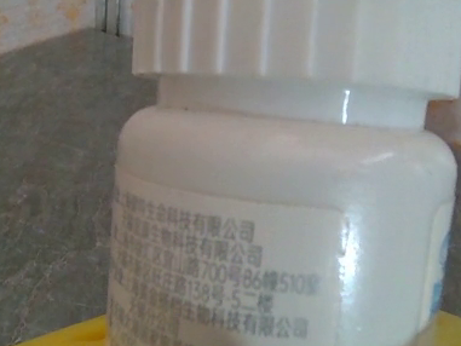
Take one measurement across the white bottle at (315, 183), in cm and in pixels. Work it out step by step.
True size ≈ 4.2 cm
Edges: (118, 169), (452, 193)
Size in pixels = √((452 − 118)² + (193 − 169)²) = 335 px
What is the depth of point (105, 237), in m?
0.339
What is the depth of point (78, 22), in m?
0.692
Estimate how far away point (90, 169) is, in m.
0.404
